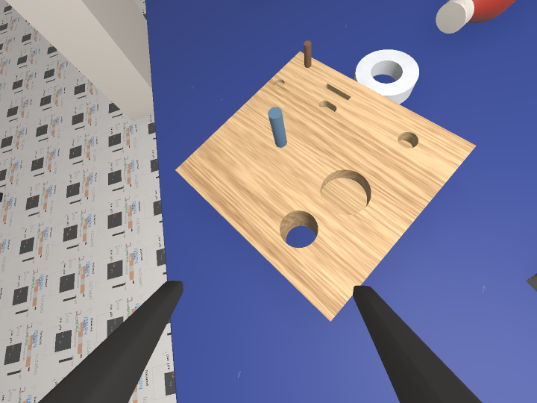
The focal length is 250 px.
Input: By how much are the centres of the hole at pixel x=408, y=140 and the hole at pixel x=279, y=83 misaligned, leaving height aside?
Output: 131 mm
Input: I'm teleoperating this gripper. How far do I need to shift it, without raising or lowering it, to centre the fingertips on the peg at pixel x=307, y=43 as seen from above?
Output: 213 mm
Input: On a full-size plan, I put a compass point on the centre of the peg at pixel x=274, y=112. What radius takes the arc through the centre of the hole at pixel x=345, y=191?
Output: 72 mm
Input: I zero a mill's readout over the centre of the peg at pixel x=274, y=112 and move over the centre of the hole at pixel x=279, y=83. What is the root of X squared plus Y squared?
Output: 68 mm
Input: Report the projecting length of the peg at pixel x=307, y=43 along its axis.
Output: 24 mm
